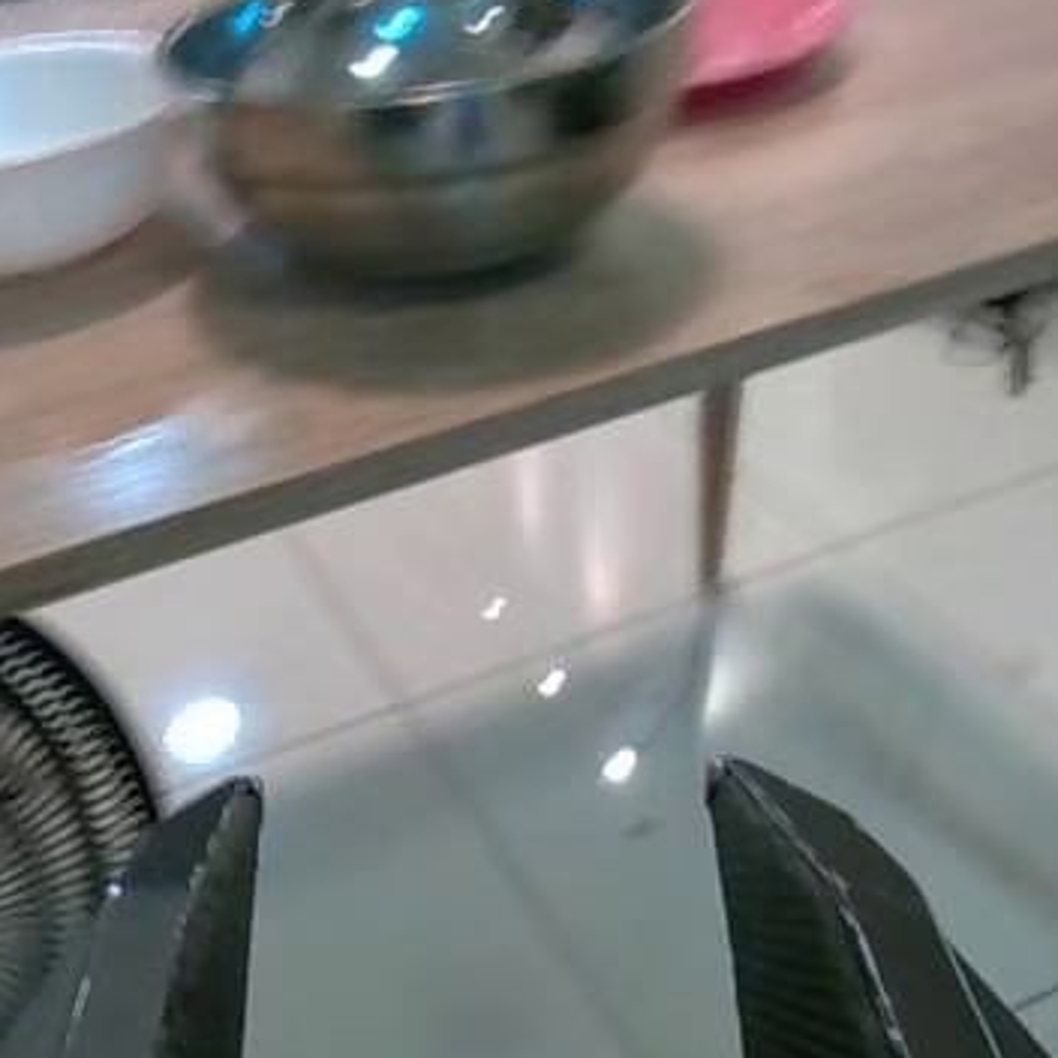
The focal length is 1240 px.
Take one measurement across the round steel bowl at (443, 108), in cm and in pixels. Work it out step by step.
Physical span ≈ 13.9 cm
Edges: (205, 108), (665, 108)
Span in pixels = 665 - 205 = 460 px
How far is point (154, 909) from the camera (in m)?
0.083
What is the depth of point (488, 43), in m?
0.419
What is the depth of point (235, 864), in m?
0.100
